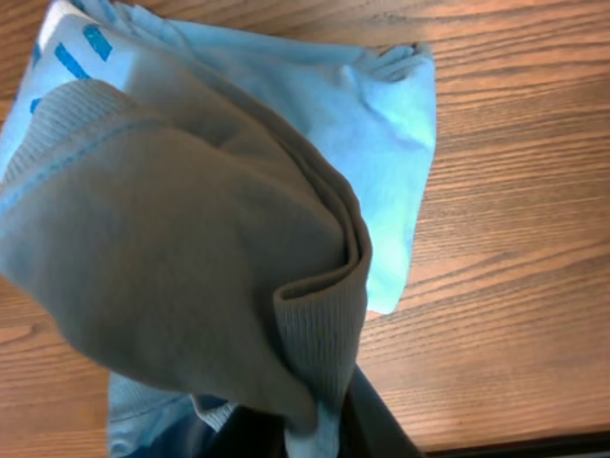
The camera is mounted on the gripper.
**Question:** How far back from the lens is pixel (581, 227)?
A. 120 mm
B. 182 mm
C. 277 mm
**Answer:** C

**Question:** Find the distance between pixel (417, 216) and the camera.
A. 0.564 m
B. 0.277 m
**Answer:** B

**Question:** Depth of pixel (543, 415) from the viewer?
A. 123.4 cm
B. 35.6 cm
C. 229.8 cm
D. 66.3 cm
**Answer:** B

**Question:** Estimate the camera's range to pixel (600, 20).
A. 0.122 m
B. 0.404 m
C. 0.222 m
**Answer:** C

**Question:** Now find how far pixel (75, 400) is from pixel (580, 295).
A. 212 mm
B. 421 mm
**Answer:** B

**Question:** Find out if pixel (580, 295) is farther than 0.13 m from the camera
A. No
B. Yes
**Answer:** B

